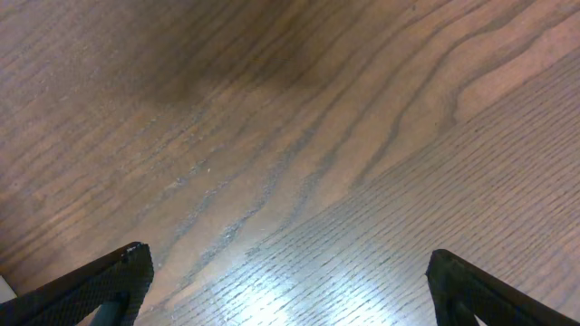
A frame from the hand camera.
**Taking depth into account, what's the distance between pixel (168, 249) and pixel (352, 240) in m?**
Approximately 0.120 m

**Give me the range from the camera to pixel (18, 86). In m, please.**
Approximately 0.174 m

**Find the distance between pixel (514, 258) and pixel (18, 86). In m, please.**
Approximately 0.333 m

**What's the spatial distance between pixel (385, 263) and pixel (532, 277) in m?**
Approximately 0.103 m

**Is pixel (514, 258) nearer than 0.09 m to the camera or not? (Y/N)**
N

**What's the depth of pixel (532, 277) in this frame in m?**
Approximately 0.199 m

